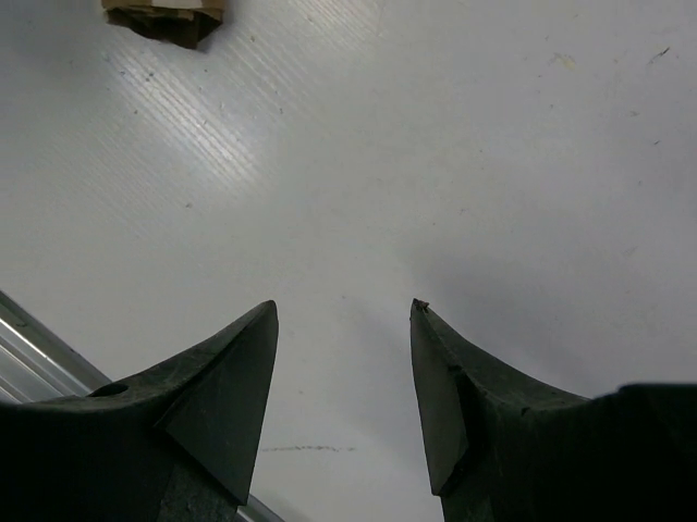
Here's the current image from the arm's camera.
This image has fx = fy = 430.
> From the camera, how far is the spot at pixel (450, 392)? Give it in centimeters. Leave out the unit.
8.1
> From the camera, how far is the spot at pixel (100, 400)? Give it in centimeters. Leave out the unit.
6.6
> From the camera, how far is the spot at pixel (217, 384)? Give it in centimeters. Leave out the unit.
8.7
> From the camera, how far is the spot at pixel (296, 359)? Give it in centimeters. Leave out the unit.
27.7
> From the camera, how far is the spot at pixel (28, 385)? Give it in centimeters. Leave out the unit.
30.0
> From the camera, how far is the spot at pixel (243, 475)? Give it in centimeters. Leave out the unit.
10.6
